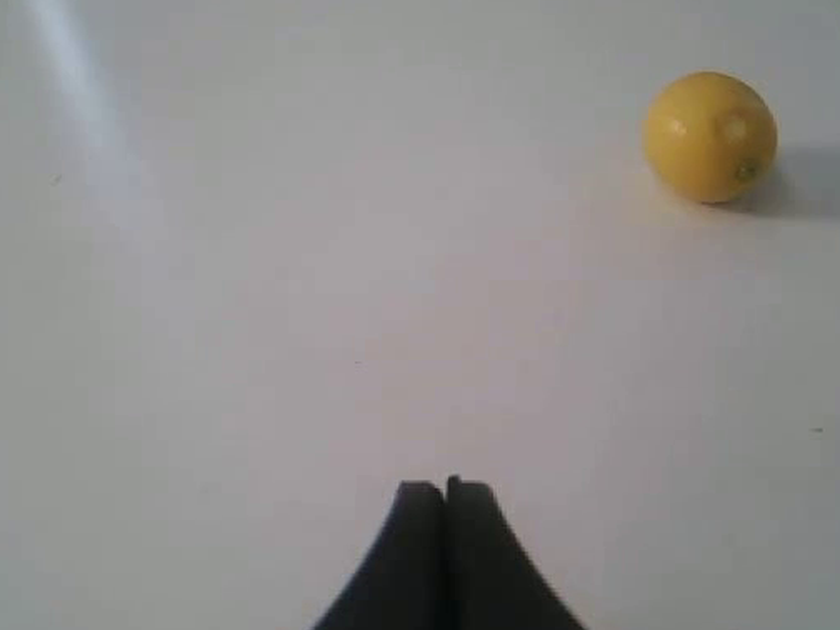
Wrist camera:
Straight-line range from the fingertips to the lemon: 31 centimetres.
